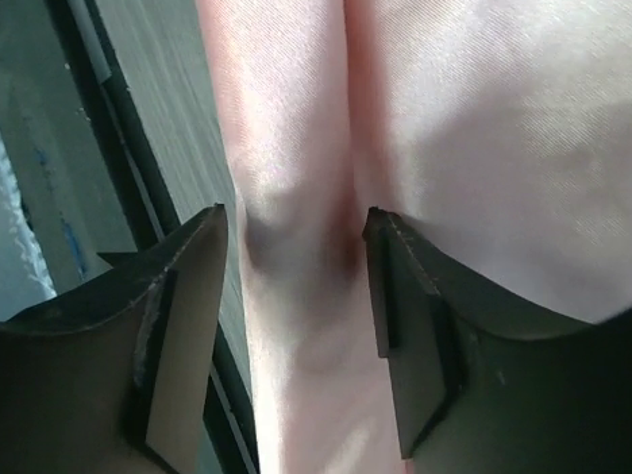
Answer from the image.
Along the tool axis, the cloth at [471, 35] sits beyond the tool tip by 0.023 metres.
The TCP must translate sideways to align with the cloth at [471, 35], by 0.042 metres to the right.
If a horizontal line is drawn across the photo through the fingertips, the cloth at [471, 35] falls above it.
